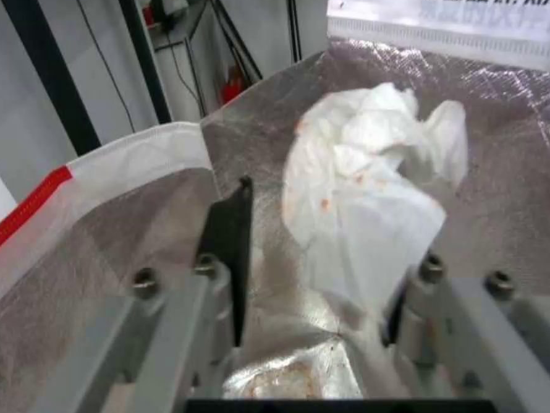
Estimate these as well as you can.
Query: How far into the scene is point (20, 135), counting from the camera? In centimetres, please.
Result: About 63.6 centimetres
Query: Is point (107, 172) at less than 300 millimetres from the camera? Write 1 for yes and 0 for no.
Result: 1
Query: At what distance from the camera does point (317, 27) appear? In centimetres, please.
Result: About 261.1 centimetres
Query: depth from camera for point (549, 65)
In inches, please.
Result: About 5.6 inches
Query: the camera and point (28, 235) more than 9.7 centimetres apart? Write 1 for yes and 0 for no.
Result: 1
